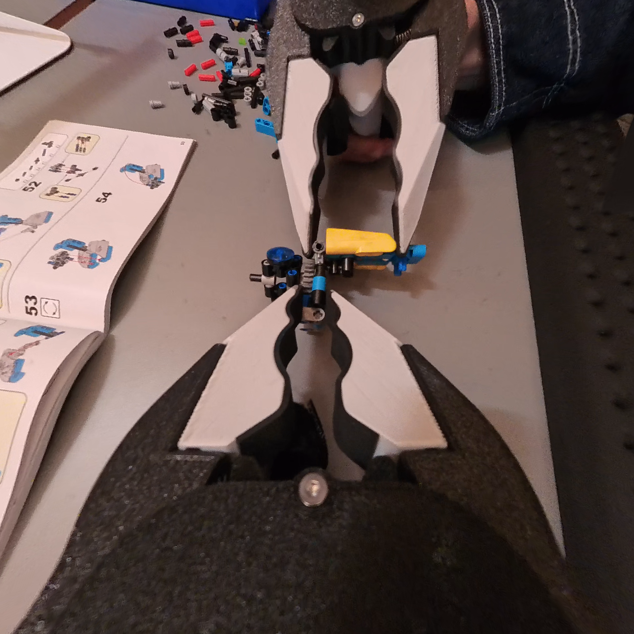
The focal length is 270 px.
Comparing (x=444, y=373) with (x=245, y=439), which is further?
(x=444, y=373)

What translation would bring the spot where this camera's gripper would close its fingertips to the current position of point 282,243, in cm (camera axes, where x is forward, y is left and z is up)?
(4.8, 2.6, 4.1)

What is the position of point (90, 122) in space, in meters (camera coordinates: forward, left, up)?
(0.238, 0.202, 0.174)

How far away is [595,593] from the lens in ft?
0.398

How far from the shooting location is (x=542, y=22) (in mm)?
201

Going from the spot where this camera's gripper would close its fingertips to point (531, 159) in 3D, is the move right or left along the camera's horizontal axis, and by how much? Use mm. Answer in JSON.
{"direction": "right", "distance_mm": 192}

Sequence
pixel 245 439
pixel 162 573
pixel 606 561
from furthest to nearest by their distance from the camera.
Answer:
1. pixel 606 561
2. pixel 245 439
3. pixel 162 573

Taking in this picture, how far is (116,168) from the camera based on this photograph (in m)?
0.216

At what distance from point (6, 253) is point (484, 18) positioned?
1.217ft

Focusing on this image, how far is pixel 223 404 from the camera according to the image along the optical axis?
0.073m

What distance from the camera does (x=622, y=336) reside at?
16.4 cm

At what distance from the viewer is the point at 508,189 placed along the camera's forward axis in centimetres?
23.9

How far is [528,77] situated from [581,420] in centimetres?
27.1

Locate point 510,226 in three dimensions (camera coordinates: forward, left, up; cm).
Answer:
(22.2, -16.1, 7.6)

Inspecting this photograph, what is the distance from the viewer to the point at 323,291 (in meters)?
0.142

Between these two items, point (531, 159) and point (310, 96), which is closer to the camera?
point (310, 96)

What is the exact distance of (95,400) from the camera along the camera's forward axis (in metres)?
0.149

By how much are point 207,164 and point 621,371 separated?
0.324 metres

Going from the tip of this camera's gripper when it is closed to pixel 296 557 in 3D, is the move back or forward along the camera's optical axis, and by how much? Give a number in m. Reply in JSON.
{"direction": "back", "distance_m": 0.110}

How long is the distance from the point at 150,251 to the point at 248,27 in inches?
13.05

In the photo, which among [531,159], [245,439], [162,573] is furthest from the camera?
[531,159]

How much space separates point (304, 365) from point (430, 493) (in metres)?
0.118

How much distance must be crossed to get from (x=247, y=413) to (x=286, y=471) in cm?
9.1

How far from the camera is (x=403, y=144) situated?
13.3 centimetres

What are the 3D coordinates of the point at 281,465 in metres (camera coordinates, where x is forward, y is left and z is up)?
(0.142, 0.019, -0.079)

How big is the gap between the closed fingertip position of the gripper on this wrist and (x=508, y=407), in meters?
0.137

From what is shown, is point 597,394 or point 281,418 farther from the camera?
point 597,394
